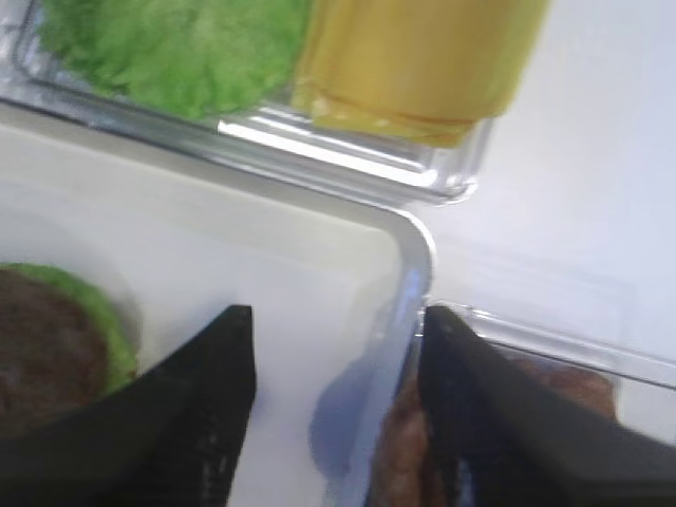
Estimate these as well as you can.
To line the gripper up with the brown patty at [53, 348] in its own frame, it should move 13 centimeters to the left and 6 centimeters down.
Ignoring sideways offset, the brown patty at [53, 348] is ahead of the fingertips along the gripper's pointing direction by 9 centimeters.
